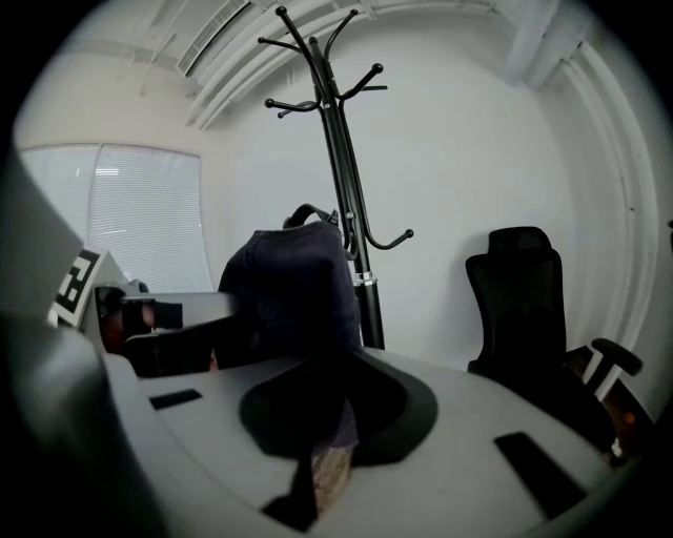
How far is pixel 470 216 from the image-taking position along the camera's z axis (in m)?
0.674

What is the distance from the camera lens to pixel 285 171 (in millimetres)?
1053

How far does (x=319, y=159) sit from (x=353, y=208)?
0.941 m

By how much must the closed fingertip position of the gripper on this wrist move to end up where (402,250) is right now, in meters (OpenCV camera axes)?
(0.358, -0.148, 0.744)

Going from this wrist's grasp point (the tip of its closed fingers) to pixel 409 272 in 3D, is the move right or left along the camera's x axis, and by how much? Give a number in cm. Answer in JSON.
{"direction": "right", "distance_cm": 40.4}

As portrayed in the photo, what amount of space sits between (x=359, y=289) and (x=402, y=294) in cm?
67.7

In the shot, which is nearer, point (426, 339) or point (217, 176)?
point (426, 339)

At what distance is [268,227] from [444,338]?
1442 mm

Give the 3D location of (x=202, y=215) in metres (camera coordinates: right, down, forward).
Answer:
(-1.392, -0.525, 1.277)

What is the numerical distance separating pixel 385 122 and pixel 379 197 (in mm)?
480

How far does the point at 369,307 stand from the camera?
1.001 ft

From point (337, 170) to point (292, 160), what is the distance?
102.7 centimetres

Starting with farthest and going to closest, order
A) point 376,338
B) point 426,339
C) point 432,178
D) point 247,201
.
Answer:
point 247,201, point 426,339, point 432,178, point 376,338

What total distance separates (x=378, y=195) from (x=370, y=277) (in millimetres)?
707

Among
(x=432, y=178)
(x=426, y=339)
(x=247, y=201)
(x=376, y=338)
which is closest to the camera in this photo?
(x=376, y=338)

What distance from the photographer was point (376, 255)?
35.62 inches

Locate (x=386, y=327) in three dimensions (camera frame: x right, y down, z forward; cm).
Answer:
(29.9, 38.1, 95.3)

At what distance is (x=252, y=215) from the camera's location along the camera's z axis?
117.3cm

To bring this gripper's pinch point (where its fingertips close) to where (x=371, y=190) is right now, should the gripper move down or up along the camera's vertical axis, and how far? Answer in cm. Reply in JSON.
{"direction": "up", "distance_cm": 49.4}

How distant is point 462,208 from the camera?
2.242 feet

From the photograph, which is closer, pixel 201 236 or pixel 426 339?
pixel 426 339

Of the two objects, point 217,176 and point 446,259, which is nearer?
point 446,259

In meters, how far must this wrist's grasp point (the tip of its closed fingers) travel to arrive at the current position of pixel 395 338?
0.999

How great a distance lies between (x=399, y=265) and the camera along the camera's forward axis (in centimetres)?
86.9

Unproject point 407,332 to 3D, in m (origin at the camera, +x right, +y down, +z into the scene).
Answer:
(0.425, 0.408, 0.909)

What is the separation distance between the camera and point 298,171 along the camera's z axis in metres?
1.019

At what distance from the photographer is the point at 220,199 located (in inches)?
49.91
